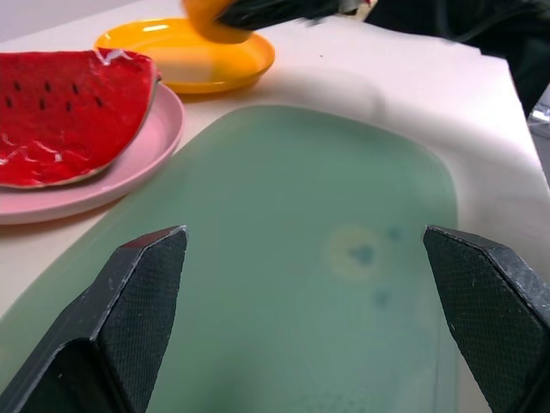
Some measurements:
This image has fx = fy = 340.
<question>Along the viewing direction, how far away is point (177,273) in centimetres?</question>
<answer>9.2 cm.</answer>
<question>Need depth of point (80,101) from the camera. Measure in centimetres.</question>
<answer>21.4 cm.</answer>
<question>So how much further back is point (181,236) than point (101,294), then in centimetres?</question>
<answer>3.5 cm.</answer>
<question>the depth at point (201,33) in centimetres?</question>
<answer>32.0 cm.</answer>
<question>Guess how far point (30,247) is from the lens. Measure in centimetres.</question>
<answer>19.2 cm.</answer>
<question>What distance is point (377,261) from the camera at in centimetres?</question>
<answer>20.4 cm.</answer>
